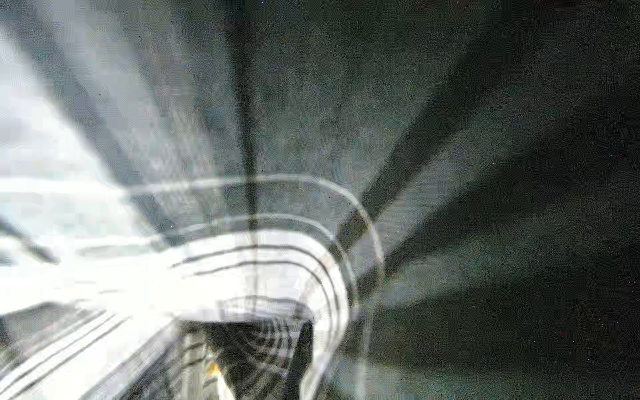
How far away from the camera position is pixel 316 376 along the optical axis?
0.217ft

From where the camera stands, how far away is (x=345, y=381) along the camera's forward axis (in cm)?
6.1

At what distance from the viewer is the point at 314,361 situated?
0.07 metres

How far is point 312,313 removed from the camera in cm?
9.2
